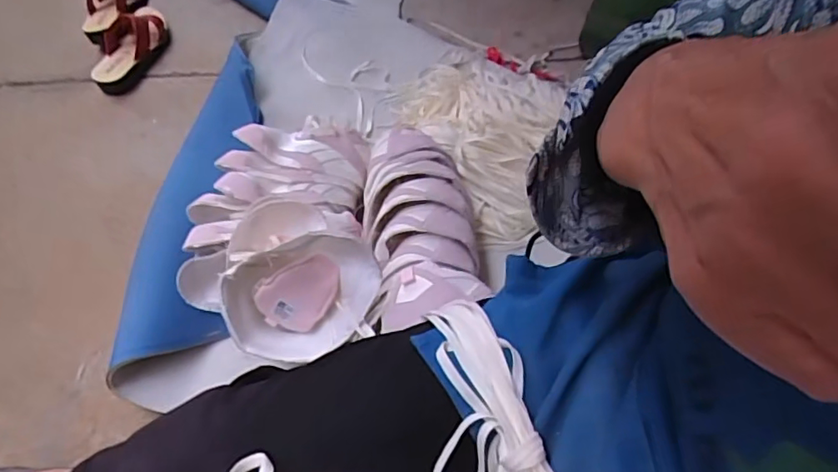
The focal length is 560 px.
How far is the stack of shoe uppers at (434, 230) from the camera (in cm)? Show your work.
Opposite edges: (383, 134), (425, 320)
True size ~ 25.3 cm
Apparent size = sqrt((425 - 383)**2 + (320 - 134)**2) = 191 px
Depth = focal length * true size / apparent size = 560 * 25.3 / 191 = 74.2 cm
